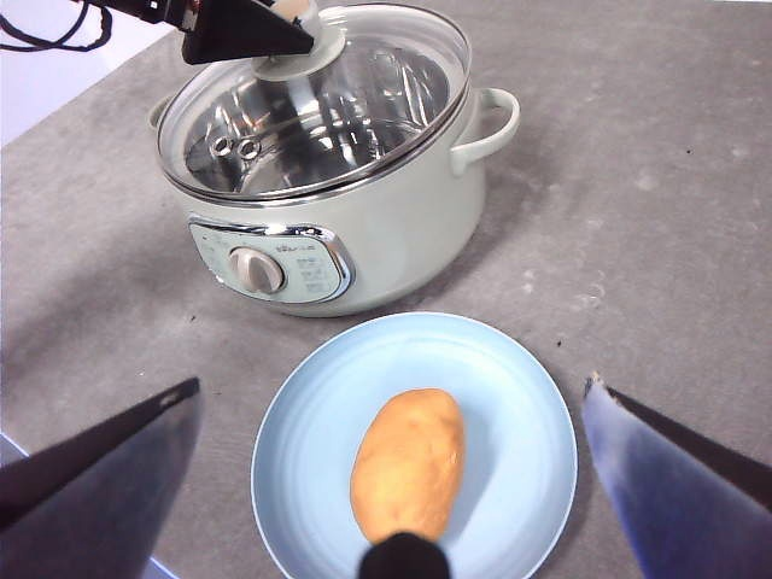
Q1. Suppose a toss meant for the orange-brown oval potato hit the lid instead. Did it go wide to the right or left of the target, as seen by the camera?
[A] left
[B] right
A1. A

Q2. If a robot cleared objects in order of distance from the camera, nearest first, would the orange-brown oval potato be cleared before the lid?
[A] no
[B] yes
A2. B

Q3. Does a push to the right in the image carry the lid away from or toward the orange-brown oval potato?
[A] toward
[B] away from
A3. A

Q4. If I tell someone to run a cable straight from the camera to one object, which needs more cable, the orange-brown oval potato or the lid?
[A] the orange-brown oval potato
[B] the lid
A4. B

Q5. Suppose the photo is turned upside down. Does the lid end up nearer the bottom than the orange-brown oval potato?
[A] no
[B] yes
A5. B

